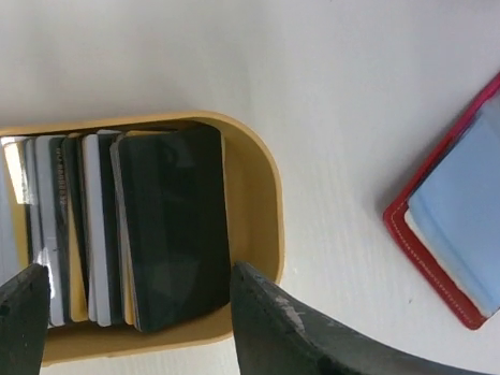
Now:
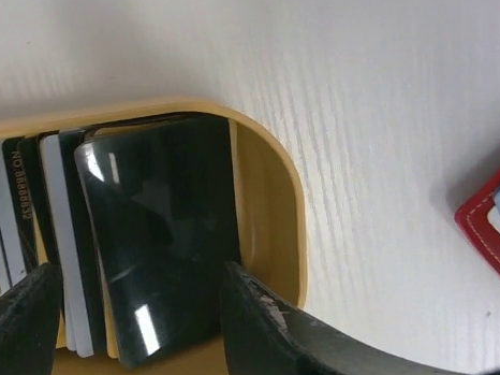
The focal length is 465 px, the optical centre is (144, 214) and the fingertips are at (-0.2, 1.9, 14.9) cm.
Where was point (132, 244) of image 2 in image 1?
[151, 231]
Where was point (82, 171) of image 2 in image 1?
[115, 165]
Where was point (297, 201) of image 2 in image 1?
[277, 198]
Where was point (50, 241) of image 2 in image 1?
[81, 225]
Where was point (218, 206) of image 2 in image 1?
[213, 202]
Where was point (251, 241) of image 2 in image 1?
[234, 231]
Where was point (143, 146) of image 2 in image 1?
[162, 149]
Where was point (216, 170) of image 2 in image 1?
[213, 172]
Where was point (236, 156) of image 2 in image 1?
[225, 161]
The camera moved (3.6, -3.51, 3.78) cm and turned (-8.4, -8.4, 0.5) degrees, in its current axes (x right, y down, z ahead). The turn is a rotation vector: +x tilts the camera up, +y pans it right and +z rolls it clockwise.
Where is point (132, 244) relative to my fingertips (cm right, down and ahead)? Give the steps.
In image 1: (151, 231)
Lens distortion: small
With the camera's turn undone = (151, 231) rotated by (8.4, 8.4, -0.5) degrees = (220, 162)
Parallax in x = 220 - 132 = 88 px
Pixels from centre = 220 - 144 = 76 px
Depth = (focal length * move right - pixels from centre * move ahead) / parallax = (465 * 3.6 - 76 * 3.78) / 88 = (1674 - 287.28) / 88 = 1386.72 / 88 = 15.8 cm
Right of the camera = (x - centre x) * depth / focal length = (132 - 144) * 15.8 / 465 = -0.4 cm
Down from the camera = (y - centre y) * depth / focal length = (244 - 214) * 15.8 / 465 = 1.0 cm
Offset = (right, down, depth) - fingertips = (-0.4, 1.0, 15.8) - (-0.2, 1.9, 14.9) = (-0.2, -0.9, 0.9) cm
Would the fingertips close on that exact spot? maybe
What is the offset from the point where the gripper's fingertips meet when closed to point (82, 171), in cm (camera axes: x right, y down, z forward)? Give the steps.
In image 1: (115, 165)
Lens distortion: small
With the camera's turn undone = (115, 165) rotated by (8.4, 8.4, -0.5) degrees = (183, 94)
Parallax in x = 183 - 82 = 101 px
Pixels from centre = 183 - 144 = 39 px
Depth = (focal length * move right - pixels from centre * move ahead) / parallax = (465 * 3.6 - 39 * 3.78) / 101 = (1674 - 147.42) / 101 = 1526.58 / 101 = 15.1 cm
Right of the camera = (x - centre x) * depth / focal length = (82 - 144) * 15.1 / 465 = -2.0 cm
Down from the camera = (y - centre y) * depth / focal length = (171 - 214) * 15.1 / 465 = -1.4 cm
Offset = (right, down, depth) - fingertips = (-2.0, -1.4, 15.1) - (-0.2, 1.9, 14.9) = (-1.8, -3.3, 0.2) cm
Would the fingertips close on that exact spot? no
